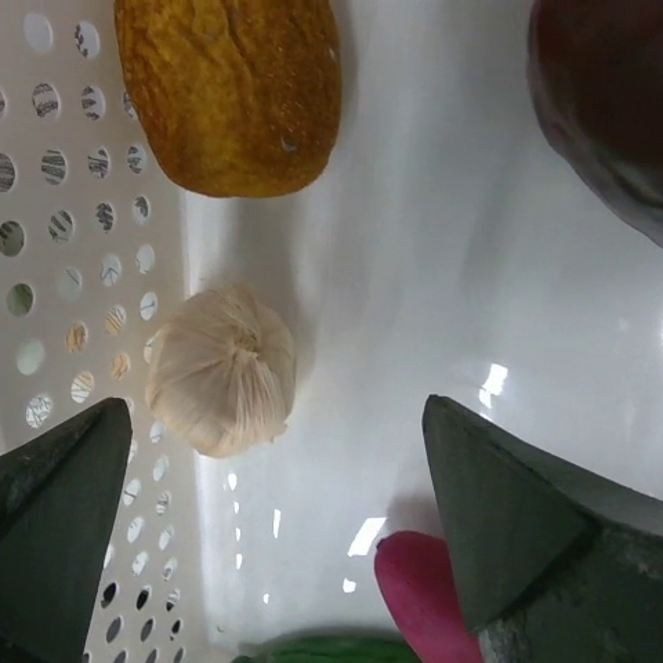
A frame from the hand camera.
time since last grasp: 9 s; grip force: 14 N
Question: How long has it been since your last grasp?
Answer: It has been 9 seconds since your last grasp.

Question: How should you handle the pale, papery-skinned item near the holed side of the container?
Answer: Grip it gently around its middle so the dry, papery skin doesn't tear off.

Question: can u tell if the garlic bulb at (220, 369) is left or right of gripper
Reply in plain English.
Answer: To line up with the garlic bulb at (220, 369), the gripper must shift left.

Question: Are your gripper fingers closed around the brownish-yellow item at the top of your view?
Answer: No, that item is lying beyond your fingers and isn't being held.

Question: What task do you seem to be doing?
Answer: Picking produce from a white container

